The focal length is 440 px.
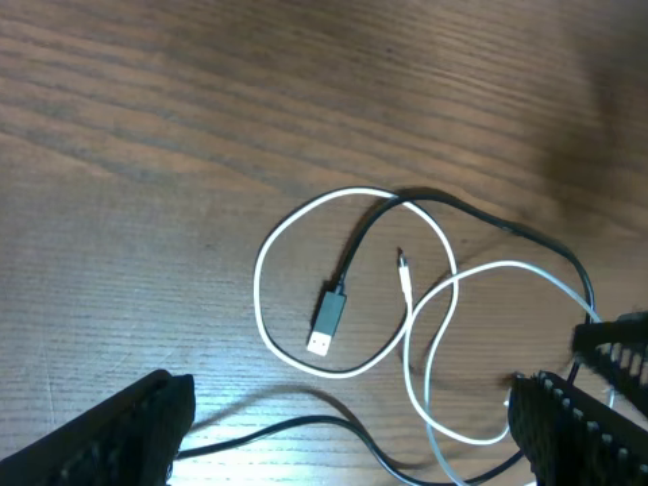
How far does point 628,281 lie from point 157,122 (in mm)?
359

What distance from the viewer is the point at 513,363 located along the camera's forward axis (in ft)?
1.03

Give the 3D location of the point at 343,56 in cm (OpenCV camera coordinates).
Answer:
(1.2, -11.3, 26.4)

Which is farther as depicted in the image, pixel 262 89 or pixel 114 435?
pixel 262 89

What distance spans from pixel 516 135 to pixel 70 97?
0.27m

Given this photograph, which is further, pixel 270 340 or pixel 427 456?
pixel 427 456

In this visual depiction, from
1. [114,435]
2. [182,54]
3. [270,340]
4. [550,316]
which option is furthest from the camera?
[550,316]

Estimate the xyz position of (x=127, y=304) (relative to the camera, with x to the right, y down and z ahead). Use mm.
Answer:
(-107, 34, 248)

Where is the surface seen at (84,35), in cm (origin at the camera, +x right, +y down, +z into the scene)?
(-12.2, -10.6, 23.1)

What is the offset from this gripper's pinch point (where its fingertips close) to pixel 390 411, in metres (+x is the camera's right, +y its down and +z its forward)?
(0.040, 0.079, 0.197)

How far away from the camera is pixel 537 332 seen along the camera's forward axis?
1.036 feet

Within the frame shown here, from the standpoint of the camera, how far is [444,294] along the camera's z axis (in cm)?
29.4

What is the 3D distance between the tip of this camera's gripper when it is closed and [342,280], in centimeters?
17.6

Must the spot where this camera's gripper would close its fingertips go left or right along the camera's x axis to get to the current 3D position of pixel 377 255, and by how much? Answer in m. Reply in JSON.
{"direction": "right", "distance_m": 0.029}

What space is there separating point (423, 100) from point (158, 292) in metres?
0.20

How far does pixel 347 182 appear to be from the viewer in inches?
10.67

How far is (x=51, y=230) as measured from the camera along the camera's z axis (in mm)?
236

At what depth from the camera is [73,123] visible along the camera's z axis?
234 millimetres

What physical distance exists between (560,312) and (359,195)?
183 mm

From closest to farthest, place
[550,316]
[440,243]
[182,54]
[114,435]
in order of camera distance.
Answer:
[114,435] < [182,54] < [440,243] < [550,316]

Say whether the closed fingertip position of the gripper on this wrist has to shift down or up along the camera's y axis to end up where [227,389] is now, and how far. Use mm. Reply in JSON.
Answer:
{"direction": "down", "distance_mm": 53}

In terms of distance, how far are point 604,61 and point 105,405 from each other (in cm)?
37.5

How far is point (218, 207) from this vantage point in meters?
0.25

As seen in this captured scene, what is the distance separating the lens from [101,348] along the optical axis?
24.7cm

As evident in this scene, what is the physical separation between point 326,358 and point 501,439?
0.15 metres

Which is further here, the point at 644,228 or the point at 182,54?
the point at 644,228

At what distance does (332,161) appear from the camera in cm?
26.8
